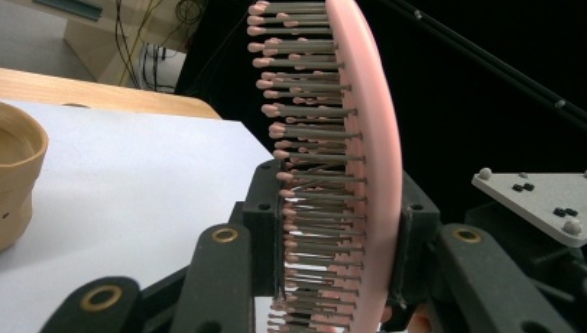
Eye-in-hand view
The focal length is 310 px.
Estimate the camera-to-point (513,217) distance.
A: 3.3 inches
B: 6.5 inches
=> B
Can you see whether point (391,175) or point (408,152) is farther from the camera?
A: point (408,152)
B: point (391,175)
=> A
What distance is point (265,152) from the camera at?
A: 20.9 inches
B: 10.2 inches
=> A
